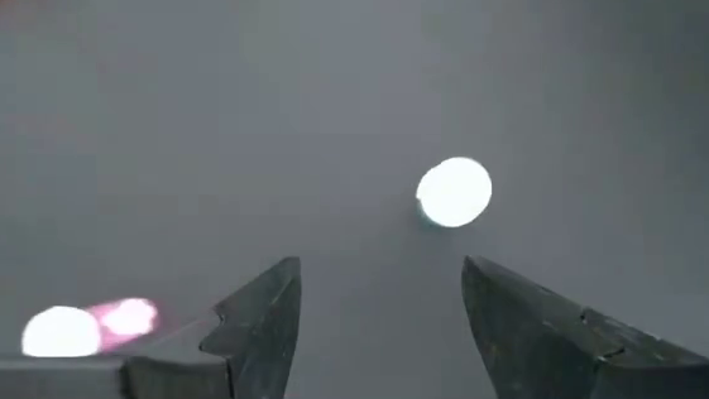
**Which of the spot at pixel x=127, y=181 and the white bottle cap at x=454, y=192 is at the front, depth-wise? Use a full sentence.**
Between the spot at pixel x=127, y=181 and the white bottle cap at x=454, y=192, the one more in the foreground is the white bottle cap at x=454, y=192.

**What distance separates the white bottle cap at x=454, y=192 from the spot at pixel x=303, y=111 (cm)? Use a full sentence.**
distance from the white bottle cap at x=454, y=192 to the spot at pixel x=303, y=111 is roughly 11.3 cm

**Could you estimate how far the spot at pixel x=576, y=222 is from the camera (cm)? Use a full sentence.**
Seen from the camera, the spot at pixel x=576, y=222 lies at a depth of 22.7 cm.

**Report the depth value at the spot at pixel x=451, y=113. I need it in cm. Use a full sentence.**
The distance between the lens and the spot at pixel x=451, y=113 is 23.9 cm.

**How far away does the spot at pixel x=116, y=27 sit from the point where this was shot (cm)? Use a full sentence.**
From the lens, the spot at pixel x=116, y=27 is about 26.1 cm away.

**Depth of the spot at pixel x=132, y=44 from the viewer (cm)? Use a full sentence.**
The depth of the spot at pixel x=132, y=44 is 25.9 cm.

